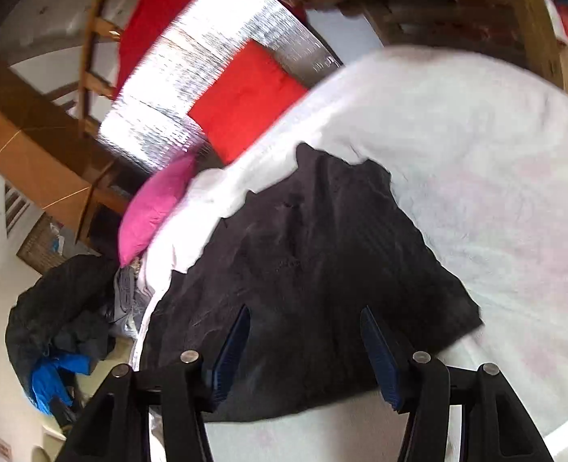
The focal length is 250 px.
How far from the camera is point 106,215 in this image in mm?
952

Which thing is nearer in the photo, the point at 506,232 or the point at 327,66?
the point at 506,232

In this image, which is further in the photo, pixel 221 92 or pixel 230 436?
pixel 221 92

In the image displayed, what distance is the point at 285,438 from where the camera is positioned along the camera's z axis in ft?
0.581

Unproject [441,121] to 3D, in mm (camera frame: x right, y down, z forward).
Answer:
(186, -135, 234)

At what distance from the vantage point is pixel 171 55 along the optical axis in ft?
2.408

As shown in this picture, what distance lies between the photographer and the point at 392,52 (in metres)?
0.432

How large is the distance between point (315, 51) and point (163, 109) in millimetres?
676

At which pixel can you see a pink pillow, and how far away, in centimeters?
(157,208), 69.6 centimeters

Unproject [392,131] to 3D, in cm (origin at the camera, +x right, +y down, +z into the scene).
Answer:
(14.4, -13.6, 29.3)

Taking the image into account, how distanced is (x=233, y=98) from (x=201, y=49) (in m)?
0.282

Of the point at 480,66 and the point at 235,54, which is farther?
the point at 235,54

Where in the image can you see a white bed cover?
[520, 200]

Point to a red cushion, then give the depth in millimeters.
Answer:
(250,99), 772 millimeters

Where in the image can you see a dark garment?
[310, 281]

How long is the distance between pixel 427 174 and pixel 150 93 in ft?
3.558

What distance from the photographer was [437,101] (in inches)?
10.02

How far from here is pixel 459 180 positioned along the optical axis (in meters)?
0.186

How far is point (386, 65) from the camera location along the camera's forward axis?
41.0 centimetres

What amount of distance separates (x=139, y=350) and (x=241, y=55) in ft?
3.575

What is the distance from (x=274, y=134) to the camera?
0.623 meters
